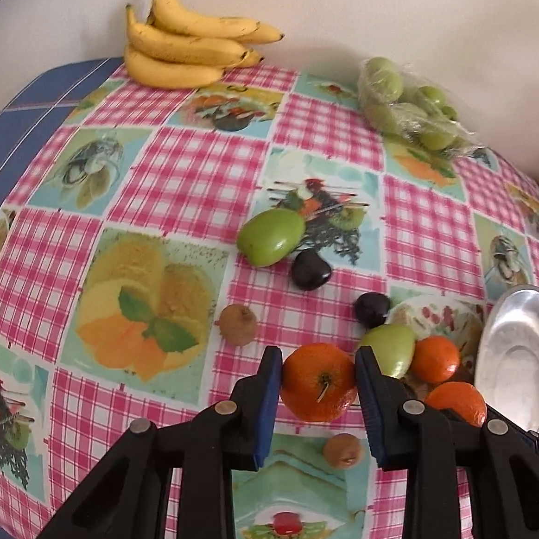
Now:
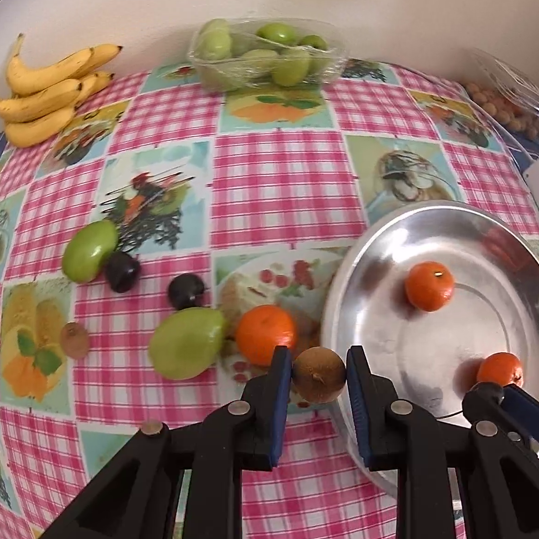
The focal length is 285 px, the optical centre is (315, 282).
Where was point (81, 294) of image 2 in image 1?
[240, 275]
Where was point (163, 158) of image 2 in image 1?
[338, 174]
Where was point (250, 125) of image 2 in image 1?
[409, 176]
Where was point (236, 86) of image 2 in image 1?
[395, 132]
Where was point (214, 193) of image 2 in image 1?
[387, 228]
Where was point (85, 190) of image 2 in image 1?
[246, 166]
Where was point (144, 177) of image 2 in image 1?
[319, 183]
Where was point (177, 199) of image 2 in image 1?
[355, 219]
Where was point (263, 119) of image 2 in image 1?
[418, 174]
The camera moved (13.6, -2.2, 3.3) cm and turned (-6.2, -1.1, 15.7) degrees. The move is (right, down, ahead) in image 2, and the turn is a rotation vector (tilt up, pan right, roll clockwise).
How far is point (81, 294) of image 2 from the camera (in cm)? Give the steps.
In image 1: (240, 275)
Lens distortion: too large to triangulate
Estimated depth ≈ 17.2 cm
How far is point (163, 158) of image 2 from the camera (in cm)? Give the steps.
In image 1: (338, 174)
Lens distortion: too large to triangulate
Estimated depth ≈ 22.3 cm
